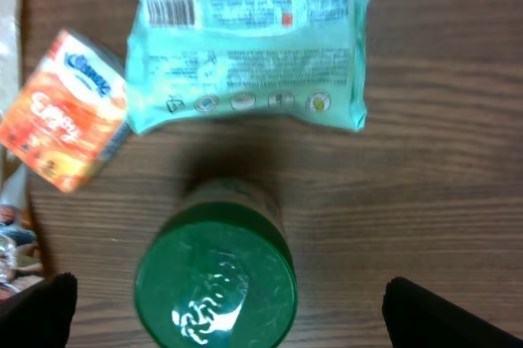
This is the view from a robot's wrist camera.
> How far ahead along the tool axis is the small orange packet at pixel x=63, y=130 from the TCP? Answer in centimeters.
9.8 centimeters in the pointing direction.
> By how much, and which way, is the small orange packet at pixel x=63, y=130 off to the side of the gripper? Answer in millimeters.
Probably 93 millimeters left.
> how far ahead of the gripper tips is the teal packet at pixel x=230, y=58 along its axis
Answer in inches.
4.0 inches forward.
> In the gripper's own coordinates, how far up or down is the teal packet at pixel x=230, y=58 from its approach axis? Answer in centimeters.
Move the gripper 5.9 centimeters up.
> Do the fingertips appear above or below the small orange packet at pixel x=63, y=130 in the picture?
The fingertips appear below the small orange packet at pixel x=63, y=130 in the picture.
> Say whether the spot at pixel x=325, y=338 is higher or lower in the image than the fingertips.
In the image, the spot at pixel x=325, y=338 appears lower than the fingertips.
